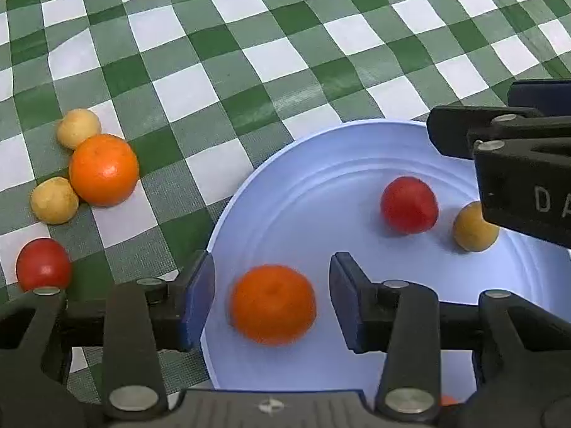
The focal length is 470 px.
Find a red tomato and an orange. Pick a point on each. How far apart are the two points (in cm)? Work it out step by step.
Red tomato: pixel (407, 199), depth ≈ 23.2 cm
Orange: pixel (271, 298), depth ≈ 19.8 cm
Offset across the image ≈ 8.0 cm
Depth offset = 23.2 − 19.8 = 3.4 cm
Straight-line distance = √(offset across the image² + depth offset²) = √(8.0² + 3.4²) = 8.7 cm
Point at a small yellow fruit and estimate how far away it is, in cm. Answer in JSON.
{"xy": [54, 199], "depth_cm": 23.1}
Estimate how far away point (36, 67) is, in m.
0.285
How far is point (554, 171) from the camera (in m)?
0.086
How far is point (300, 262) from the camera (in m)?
0.235
